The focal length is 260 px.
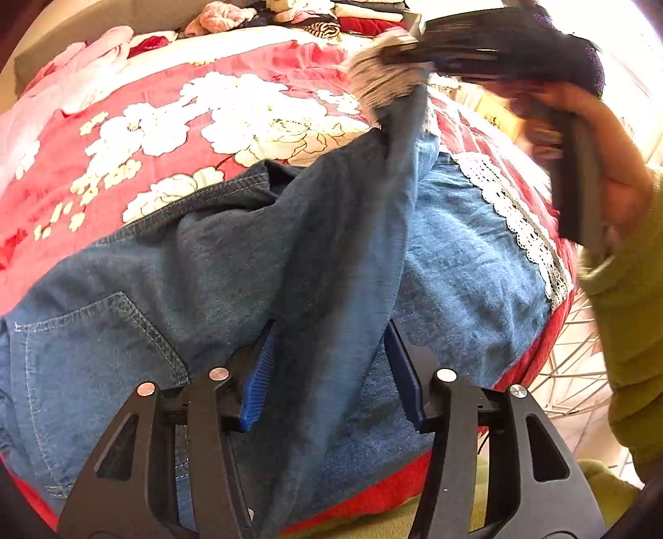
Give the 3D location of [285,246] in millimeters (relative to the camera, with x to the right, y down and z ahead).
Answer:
(-23, -9, 127)

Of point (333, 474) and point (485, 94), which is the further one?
point (485, 94)

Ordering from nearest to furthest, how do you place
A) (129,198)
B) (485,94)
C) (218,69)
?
(129,198) < (218,69) < (485,94)

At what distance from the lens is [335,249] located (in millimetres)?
128

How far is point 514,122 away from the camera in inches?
40.63

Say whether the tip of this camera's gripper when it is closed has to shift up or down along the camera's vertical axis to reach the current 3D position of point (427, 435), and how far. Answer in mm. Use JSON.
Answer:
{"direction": "down", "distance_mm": 55}

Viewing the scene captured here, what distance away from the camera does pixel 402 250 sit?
0.129m

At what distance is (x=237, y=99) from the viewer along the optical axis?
10.25 inches

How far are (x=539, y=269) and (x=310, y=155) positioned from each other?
0.789ft

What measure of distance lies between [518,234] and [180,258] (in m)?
0.280

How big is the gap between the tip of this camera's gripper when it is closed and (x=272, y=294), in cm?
3.6

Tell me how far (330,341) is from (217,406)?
0.178 feet

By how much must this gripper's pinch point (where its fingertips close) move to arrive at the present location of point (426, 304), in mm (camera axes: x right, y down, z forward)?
(58, -11, 14)

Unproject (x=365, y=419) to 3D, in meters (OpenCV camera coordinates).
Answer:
(0.017, 0.076, 0.107)

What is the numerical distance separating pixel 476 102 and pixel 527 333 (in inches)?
63.97

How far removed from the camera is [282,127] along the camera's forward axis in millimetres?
237

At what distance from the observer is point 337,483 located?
8.9cm

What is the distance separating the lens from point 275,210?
130mm

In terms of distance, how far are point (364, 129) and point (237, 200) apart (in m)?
0.188

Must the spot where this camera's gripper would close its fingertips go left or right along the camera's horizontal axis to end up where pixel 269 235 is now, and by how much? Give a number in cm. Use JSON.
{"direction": "left", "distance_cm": 3.0}

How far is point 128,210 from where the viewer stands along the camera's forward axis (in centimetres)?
15.2

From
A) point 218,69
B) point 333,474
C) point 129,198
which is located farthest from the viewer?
point 218,69

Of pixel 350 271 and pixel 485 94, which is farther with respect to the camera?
pixel 485 94

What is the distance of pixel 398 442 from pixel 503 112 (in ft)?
5.511

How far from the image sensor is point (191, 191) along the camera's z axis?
6.62 inches

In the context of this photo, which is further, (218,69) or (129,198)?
(218,69)

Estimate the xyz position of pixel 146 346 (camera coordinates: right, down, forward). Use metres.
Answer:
(-0.090, 0.040, 0.096)
